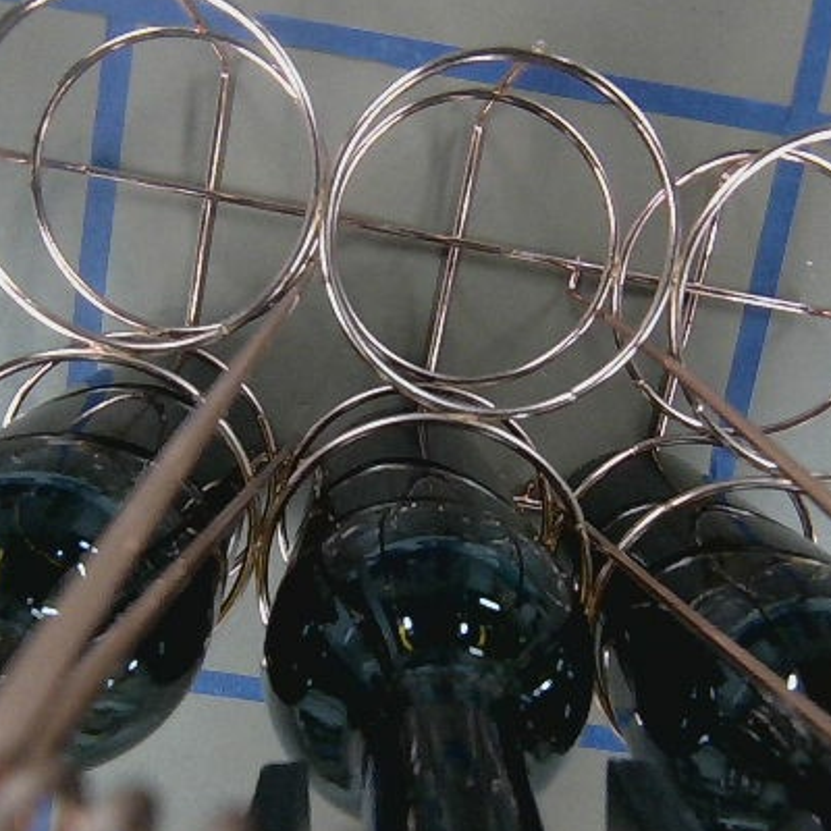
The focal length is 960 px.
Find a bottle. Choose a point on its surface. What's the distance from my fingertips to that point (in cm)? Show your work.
Where the fingertips would meet: at (457, 814), depth: about 16.0 cm
Bottle: at (429, 665), depth: about 17.5 cm
Ahead = object depth - fingertip depth = 17.5 - 16.0 = 1.5 cm
Right of the fingertips: about -0.4 cm
Down from the fingertips: about -2.1 cm
Total distance = sqrt(ahead^2 + right^2 + down^2) = sqrt(1.5^2 + (-0.4)^2 + (-2.1)^2) = 2.6 cm
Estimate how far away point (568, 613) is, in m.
0.195
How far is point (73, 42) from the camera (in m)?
0.323
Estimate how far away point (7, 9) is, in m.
0.320
